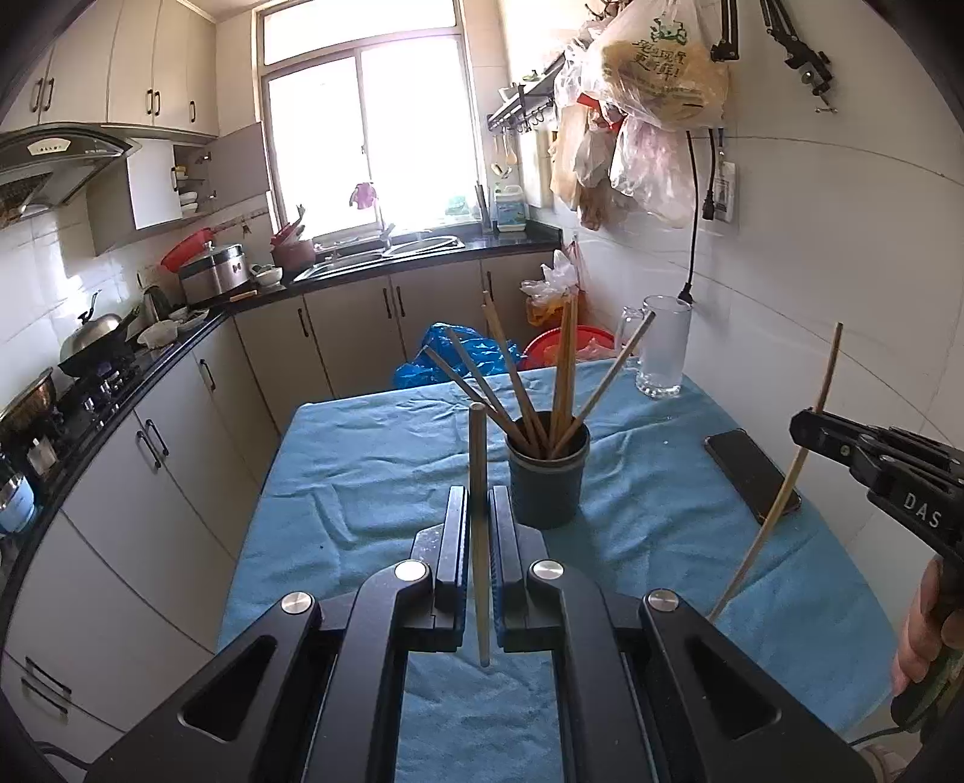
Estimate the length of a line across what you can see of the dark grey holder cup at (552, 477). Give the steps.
Physical size ≈ 7.0 cm
Edge pixels: (510, 480), (582, 475)
Size in the image = √((582 − 510)² + (480 − 475)²) = 72 px
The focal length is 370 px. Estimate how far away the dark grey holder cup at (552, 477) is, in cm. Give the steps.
Distance = focal length × physical size ÷ size in the image = 370 × 7.0 ÷ 72 = 36.0 cm
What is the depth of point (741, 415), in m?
0.606
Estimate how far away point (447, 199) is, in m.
1.760
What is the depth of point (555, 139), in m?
1.051
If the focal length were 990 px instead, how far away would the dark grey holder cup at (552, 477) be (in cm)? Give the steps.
Distance = focal length × physical size ÷ size in the image = 990 × 7.0 ÷ 72 = 96.2 cm
